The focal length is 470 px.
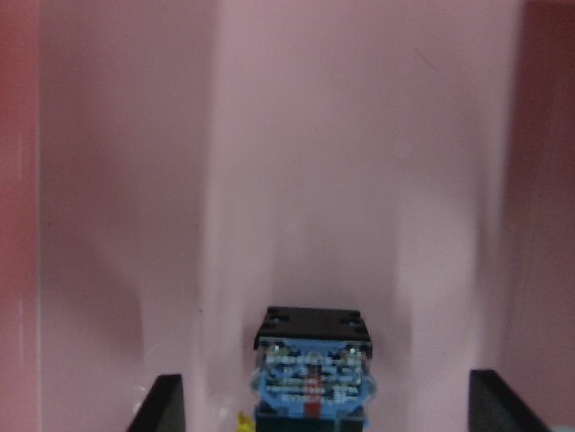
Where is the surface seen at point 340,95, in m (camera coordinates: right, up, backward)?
(0.017, 0.039, -0.154)

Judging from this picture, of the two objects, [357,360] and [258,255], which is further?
[258,255]

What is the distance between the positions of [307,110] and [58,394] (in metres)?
0.14

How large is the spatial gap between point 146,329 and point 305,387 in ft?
0.21

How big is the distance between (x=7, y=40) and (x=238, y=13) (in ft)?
0.23

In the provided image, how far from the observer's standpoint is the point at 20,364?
0.16 meters

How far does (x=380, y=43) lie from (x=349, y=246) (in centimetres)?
6.8

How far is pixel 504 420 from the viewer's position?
12.2 cm

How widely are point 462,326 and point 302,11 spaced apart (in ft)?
0.39

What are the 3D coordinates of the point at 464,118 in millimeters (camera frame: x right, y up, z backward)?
(58, 32, -154)

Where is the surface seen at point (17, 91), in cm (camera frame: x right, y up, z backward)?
(-8.6, 4.0, -15.0)

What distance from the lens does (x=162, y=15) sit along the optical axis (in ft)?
0.50

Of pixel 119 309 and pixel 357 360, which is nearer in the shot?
pixel 357 360

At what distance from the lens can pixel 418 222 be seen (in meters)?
0.16

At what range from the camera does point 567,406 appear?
0.17 m

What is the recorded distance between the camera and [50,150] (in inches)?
6.23

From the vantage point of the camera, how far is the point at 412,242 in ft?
0.53

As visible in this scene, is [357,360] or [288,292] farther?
[288,292]

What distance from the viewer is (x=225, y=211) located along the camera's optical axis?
0.16 m

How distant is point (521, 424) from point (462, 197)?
0.07m

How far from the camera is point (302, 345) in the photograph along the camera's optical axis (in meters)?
0.14
